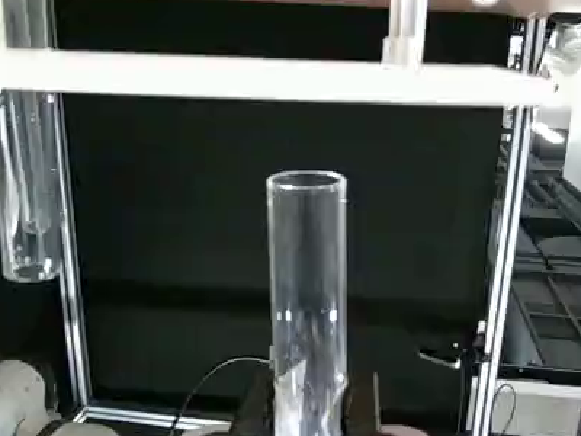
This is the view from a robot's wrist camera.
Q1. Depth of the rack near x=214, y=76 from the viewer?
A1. ~0.14 m.

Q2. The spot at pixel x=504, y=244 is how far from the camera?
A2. ~1.31 m.

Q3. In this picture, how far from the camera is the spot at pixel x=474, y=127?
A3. ~1.31 m.

